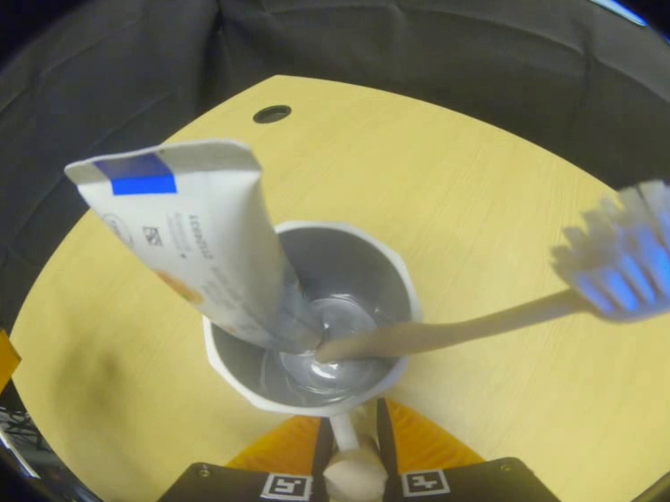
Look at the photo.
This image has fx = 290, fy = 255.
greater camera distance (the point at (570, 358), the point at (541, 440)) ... the point at (570, 358)
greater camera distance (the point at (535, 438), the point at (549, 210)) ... the point at (549, 210)
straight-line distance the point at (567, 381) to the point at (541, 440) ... 6 cm
